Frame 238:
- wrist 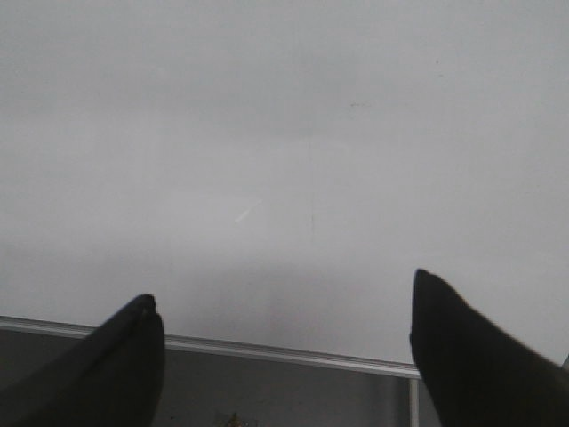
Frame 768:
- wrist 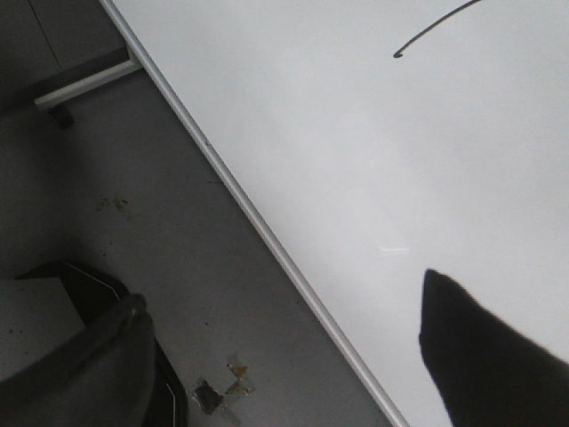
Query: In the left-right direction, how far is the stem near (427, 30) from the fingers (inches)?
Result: right: 4.4
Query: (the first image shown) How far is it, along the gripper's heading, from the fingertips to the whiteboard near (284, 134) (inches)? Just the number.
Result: 7.8
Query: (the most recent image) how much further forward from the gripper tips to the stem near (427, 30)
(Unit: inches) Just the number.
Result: 10.4
